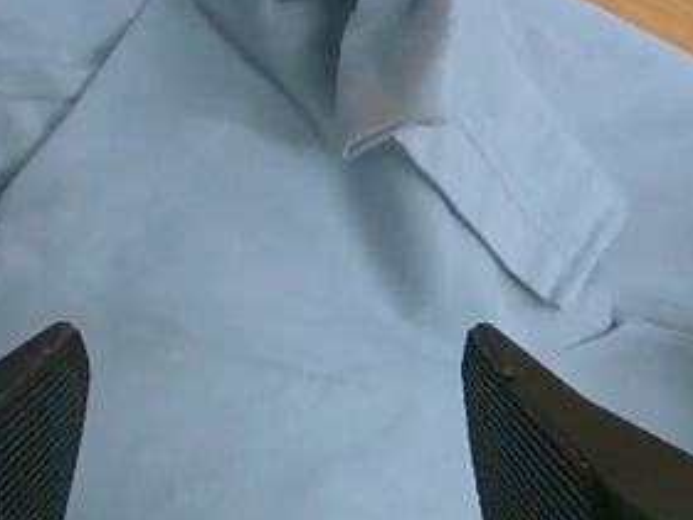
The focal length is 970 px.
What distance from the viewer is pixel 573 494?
0.088 metres

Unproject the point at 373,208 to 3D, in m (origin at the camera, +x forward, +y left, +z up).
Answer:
(0.294, -0.008, 0.016)

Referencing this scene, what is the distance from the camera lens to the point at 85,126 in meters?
0.238

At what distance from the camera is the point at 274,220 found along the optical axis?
27.7cm

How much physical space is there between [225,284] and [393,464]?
3.21 inches

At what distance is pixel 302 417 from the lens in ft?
0.919

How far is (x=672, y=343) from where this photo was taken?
0.412m

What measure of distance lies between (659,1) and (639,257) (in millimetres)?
107

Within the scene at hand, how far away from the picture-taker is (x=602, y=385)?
381 mm

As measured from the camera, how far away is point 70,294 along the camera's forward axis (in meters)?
0.242

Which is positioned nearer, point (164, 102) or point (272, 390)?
point (164, 102)

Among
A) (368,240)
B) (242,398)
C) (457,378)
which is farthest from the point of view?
(457,378)

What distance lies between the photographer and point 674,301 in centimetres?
41.0

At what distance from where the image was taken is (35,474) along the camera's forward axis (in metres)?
0.121

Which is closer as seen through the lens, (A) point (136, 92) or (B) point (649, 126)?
(A) point (136, 92)

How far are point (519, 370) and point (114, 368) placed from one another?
15.3 cm

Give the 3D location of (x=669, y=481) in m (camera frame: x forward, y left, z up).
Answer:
(0.087, -0.029, -0.020)

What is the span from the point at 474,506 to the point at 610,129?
0.152 m

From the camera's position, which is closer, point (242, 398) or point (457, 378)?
point (242, 398)

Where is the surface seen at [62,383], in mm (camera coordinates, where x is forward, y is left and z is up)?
(133, 39, -17)

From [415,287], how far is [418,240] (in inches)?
0.60

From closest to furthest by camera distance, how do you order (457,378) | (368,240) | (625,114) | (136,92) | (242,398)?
(136,92) < (242,398) < (368,240) < (457,378) < (625,114)

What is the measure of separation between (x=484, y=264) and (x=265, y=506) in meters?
0.106
